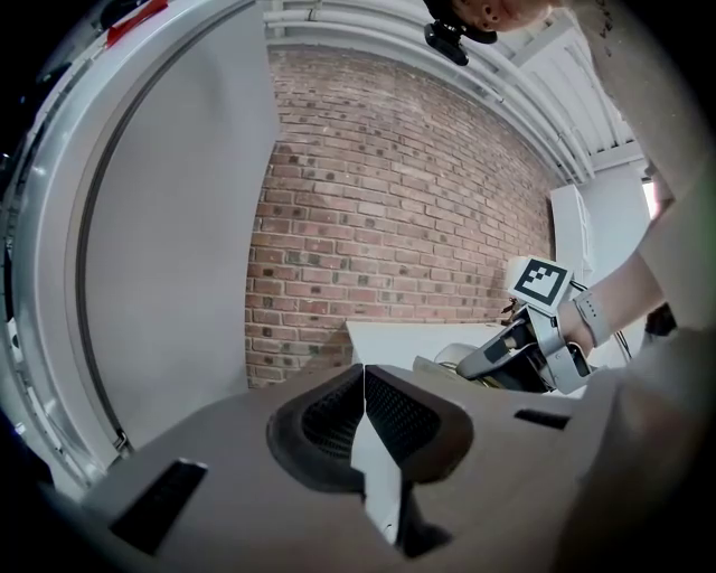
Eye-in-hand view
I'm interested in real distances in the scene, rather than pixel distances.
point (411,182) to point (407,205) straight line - 0.117 metres
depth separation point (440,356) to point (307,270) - 0.302 metres
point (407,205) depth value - 0.682 metres
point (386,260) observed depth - 0.675 metres
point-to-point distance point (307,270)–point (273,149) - 0.539 metres
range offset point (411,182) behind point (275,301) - 0.091 metres
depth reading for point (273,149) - 0.545 metres
